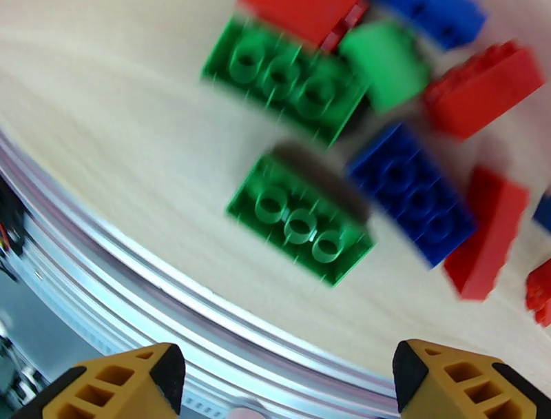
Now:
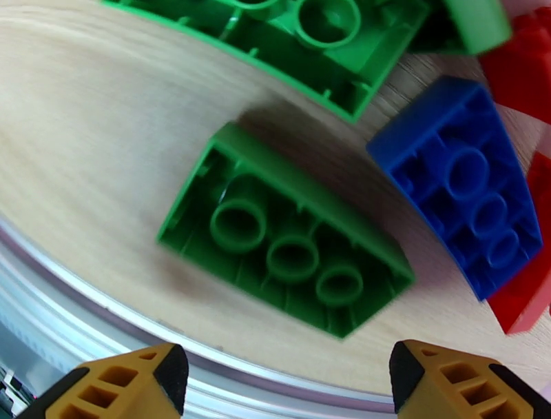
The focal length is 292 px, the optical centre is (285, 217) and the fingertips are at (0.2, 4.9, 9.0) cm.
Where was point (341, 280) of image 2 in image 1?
[326, 243]
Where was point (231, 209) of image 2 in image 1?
[267, 198]
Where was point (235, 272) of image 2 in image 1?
[267, 234]
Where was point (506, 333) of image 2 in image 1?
[459, 299]
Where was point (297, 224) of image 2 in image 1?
[303, 207]
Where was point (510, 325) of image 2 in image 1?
[460, 292]
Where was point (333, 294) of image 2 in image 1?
[322, 253]
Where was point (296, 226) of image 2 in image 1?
[302, 208]
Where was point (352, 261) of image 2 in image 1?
[335, 232]
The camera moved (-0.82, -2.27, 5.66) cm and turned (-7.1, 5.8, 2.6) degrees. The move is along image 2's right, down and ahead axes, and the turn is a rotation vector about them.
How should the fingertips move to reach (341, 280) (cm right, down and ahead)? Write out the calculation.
Same point in image 1: (326, 243)
Lens distortion: small
Without the rotation = (326, 243) rotated by (7.1, -5.8, -2.6) degrees = (296, 205)
Parallax in y = 205 - 280 = -75 px
Pixels from centre = 205 - 217 = -12 px
Depth = (focal length * move down - pixels from centre * move ahead) / parallax = (292 * (-2.27) - (-12) * 5.66) / (-75) = (-662.84 - (-67.92)) / (-75) = -594.92 / (-75) = 7.9 cm
Right of the camera = (x - centre x) * depth / focal length = (341 - 285) * 7.9 / 292 = 1.5 cm
Down from the camera = (y - centre y) * depth / focal length = (280 - 217) * 7.9 / 292 = 1.7 cm
From the fingertips = (right, down, depth) - fingertips = (1.5, 1.7, 7.9) - (0.2, 4.9, 9.0) = (1.3, -3.2, -1.1) cm
Is that point where the fingertips would close? no
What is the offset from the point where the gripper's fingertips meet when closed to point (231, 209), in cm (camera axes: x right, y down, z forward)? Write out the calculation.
Same point in image 1: (267, 198)
Lens distortion: small
Without the rotation = (267, 198) rotated by (7.1, -5.8, -2.6) degrees = (235, 162)
Parallax in y = 162 - 209 = -47 px
Pixels from centre = 162 - 217 = -55 px
Depth = (focal length * move down - pixels from centre * move ahead) / parallax = (292 * (-2.27) - (-55) * 5.66) / (-47) = (-662.84 - (-311.3)) / (-47) = -351.54 / (-47) = 7.5 cm
Right of the camera = (x - centre x) * depth / focal length = (231 - 285) * 7.5 / 292 = -1.4 cm
Down from the camera = (y - centre y) * depth / focal length = (209 - 217) * 7.5 / 292 = -0.2 cm
From the fingertips = (right, down, depth) - fingertips = (-1.4, -0.2, 7.5) - (0.2, 4.9, 9.0) = (-1.6, -5.1, -1.5) cm
Is that point where the fingertips would close? no
